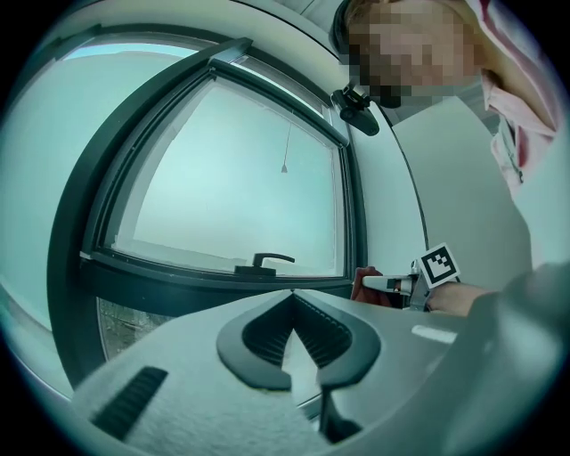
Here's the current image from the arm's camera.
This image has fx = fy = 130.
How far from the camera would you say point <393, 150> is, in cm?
About 54.0 cm.
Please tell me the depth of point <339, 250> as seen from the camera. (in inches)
About 23.5 in.
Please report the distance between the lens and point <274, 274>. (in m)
About 0.379 m.
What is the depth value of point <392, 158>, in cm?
About 54.2 cm.
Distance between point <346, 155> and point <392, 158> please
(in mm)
About 253 mm.
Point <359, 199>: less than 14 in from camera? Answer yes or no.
No.
